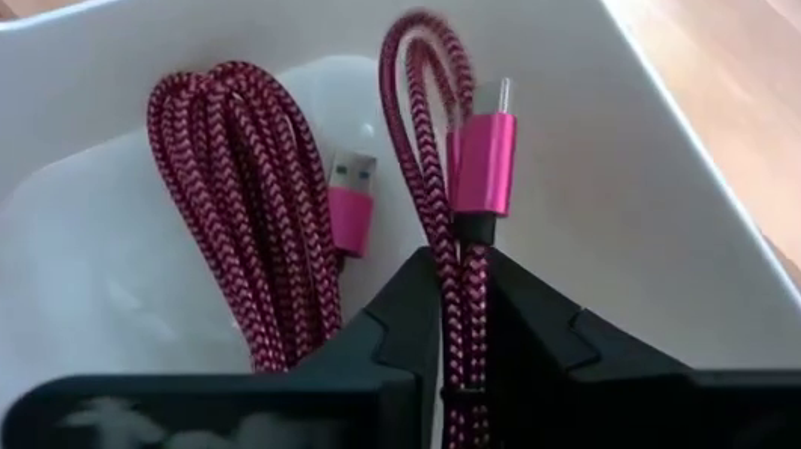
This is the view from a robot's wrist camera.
[request] quick one: wrist camera frame, up or down for the fingers to point at the white bin at pixel 80,293
[reply] down
[request] How far laterally do the gripper fingers have to travel to be aligned with the white bin at pixel 80,293?
[reply] left 98 mm
[request] What forward distance along the gripper's axis separates the fingertips from the white bin at pixel 80,293?
[reply] 12 mm
